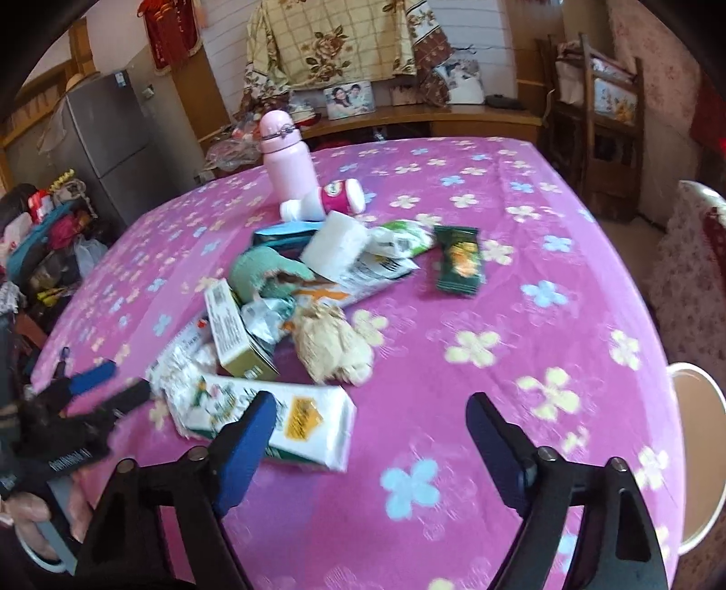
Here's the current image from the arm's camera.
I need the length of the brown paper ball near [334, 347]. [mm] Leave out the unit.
68
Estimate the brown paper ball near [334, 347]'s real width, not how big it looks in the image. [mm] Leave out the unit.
43
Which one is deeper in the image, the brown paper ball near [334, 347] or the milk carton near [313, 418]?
brown paper ball
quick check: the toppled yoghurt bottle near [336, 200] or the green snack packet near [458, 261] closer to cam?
green snack packet
